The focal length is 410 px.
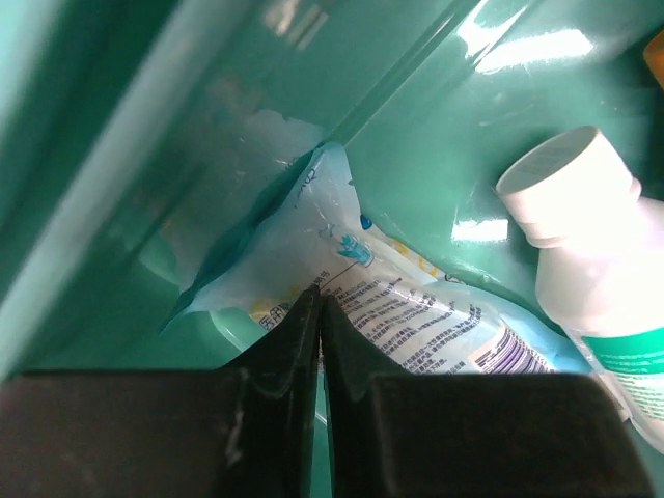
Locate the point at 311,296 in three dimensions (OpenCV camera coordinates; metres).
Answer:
(-0.004, 0.015, 0.137)

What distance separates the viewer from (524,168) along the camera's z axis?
0.116 metres

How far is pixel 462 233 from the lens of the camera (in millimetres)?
144

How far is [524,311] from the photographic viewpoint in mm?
141

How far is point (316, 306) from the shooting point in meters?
0.133

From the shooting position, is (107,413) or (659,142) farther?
(659,142)

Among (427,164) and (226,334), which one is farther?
(226,334)

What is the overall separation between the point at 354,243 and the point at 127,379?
0.336ft

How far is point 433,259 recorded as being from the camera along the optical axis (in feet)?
0.491

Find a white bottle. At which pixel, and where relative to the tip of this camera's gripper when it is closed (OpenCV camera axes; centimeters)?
(591,239), offset (7.0, -2.2, -4.7)

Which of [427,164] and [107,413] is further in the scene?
[427,164]

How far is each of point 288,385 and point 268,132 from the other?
0.100 meters

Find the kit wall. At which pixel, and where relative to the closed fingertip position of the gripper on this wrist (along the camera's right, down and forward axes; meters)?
(415,135), offset (0.032, -0.058, -0.014)

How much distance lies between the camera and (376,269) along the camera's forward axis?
0.133 meters

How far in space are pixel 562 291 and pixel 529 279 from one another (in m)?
0.033

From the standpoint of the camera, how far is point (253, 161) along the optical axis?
148 millimetres

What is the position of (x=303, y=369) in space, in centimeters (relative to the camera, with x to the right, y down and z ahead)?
(-0.4, 2.5, 8.5)

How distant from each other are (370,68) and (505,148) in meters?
0.051

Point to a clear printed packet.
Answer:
[415,311]

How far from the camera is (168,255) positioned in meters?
0.167
